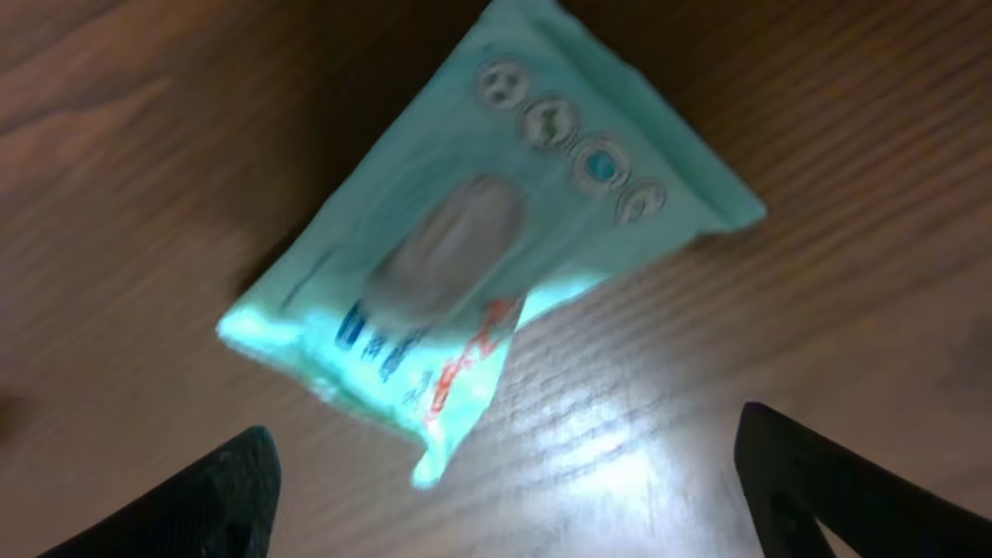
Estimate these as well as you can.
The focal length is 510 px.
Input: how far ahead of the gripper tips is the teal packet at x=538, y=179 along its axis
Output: ~46 millimeters
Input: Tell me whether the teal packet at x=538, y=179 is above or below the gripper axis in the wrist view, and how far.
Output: up 43 millimeters
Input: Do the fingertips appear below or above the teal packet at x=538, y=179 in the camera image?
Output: below
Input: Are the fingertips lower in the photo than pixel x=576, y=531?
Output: no
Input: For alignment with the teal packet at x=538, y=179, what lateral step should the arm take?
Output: right 11 millimeters
